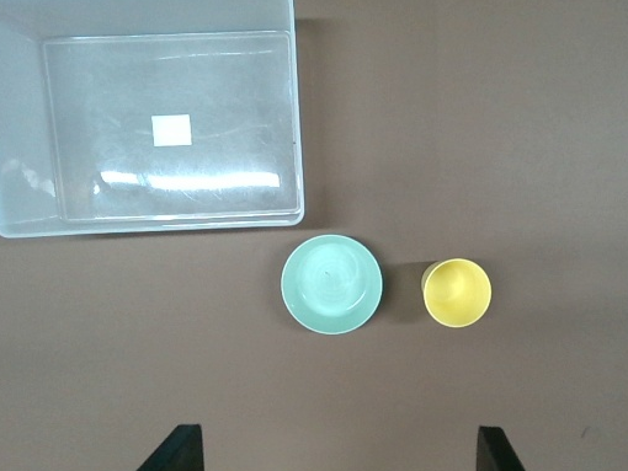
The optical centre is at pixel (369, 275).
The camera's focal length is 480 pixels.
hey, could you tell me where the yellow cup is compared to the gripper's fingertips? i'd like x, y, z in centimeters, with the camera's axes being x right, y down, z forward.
(11.5, -4.3, 40.7)

